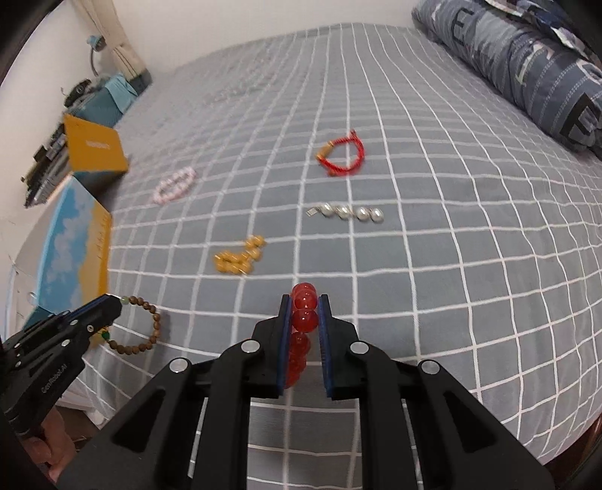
<question>ok so pixel (412, 98) and pixel (271, 164), which one is further away from the camera in this shot
Use a full sentence.</question>
<answer>Of pixel (412, 98) and pixel (271, 164), the one sitting further away is pixel (412, 98).</answer>
<question>ok so pixel (157, 153) and pixel (130, 246), which one is further away from the camera in this shot
Use a full sentence.</question>
<answer>Of pixel (157, 153) and pixel (130, 246), the one sitting further away is pixel (157, 153).</answer>
<question>need distance pixel (134, 264) to pixel (112, 247)
I need it in mm. Use a full sentence.</question>
<answer>The direct distance between pixel (134, 264) and pixel (112, 247) works out to 88 mm.</answer>
<question>Pixel (146, 243) is how far from the camera (mm)? Use a full sentence.</question>
<answer>The camera sees pixel (146, 243) at a depth of 253 mm.</answer>
<question>Find the depth of pixel (134, 264). I need it in mm. Use a full sentence.</question>
<answer>In camera coordinates, pixel (134, 264) has a depth of 240 mm.</answer>
